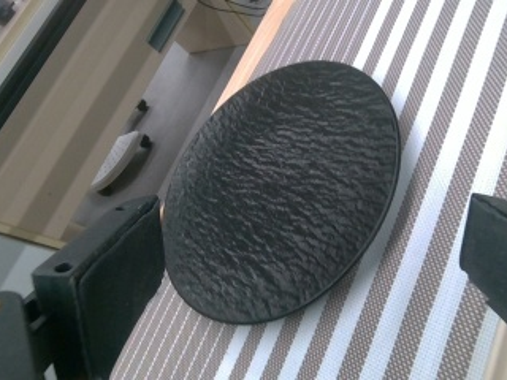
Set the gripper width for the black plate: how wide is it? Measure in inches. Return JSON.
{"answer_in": 7.8}
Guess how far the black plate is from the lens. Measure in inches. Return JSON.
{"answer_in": 10.1}
